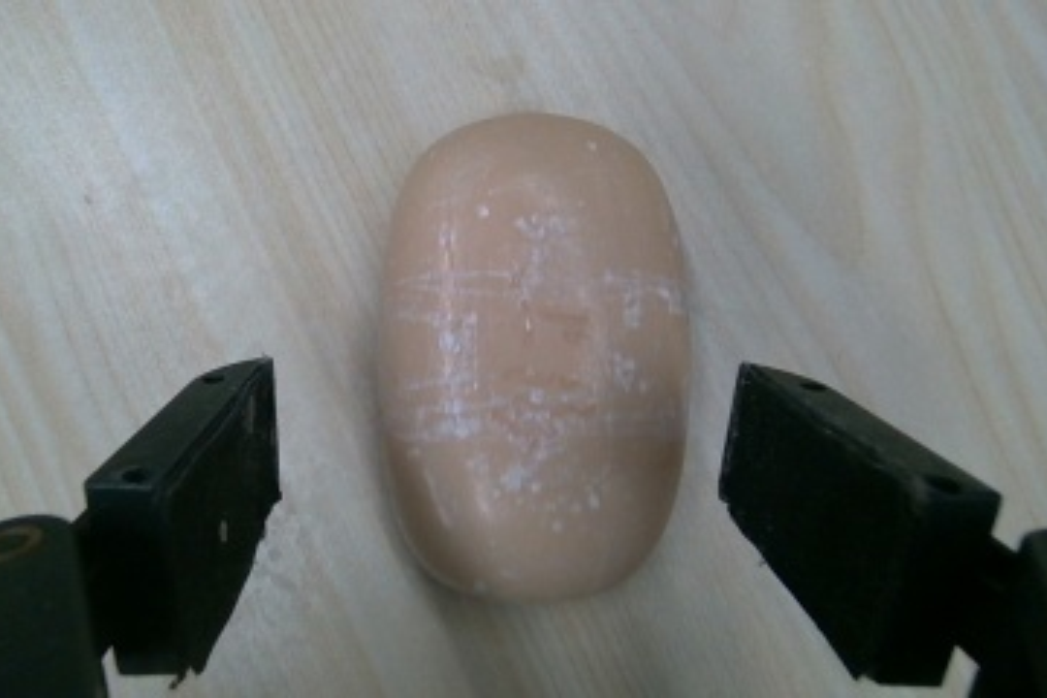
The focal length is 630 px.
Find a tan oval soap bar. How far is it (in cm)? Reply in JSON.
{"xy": [536, 356], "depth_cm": 11.1}
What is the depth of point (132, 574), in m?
0.06
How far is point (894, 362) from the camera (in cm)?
13.8
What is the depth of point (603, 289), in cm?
11.2
